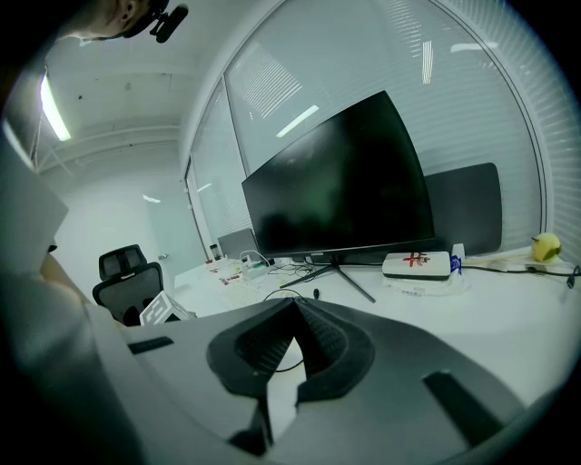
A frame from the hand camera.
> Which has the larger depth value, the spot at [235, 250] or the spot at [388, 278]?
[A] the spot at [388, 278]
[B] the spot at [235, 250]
[B] the spot at [235, 250]
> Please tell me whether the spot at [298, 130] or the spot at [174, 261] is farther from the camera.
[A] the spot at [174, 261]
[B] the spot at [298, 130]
[A] the spot at [174, 261]
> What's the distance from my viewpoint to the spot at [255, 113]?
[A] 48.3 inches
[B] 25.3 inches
[B] 25.3 inches
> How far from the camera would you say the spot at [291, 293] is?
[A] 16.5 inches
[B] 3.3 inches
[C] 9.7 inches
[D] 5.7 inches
[A] 16.5 inches
